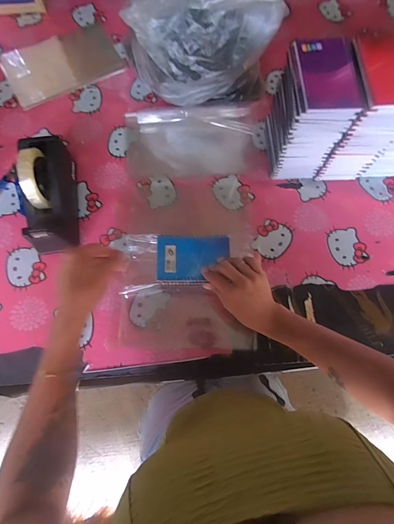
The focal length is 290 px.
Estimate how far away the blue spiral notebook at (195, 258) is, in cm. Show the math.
Endpoints: (156, 256), (229, 256)
Actual size ≈ 13.2 cm
Size in pixels = 229 - 156 = 73 px
Distance from the camera = focal length * actual size / size in pixels = 290 * 13.2 / 73 = 52.4 cm
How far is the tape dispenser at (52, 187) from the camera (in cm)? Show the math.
Endpoints: (43, 136), (55, 252)
Actual size ≈ 21.6 cm
Size in pixels = sqrt((55 - 43)^2 + (252 - 136)^2) = 117 px
Distance from the camera = focal length * actual size / size in pixels = 290 * 21.6 / 117 = 53.5 cm
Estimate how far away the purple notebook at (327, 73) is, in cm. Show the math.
Endpoints: (300, 75), (361, 75)
Actual size ≈ 9.1 cm
Size in pixels = 361 - 300 = 61 px
Distance from the camera = focal length * actual size / size in pixels = 290 * 9.1 / 61 = 43.3 cm
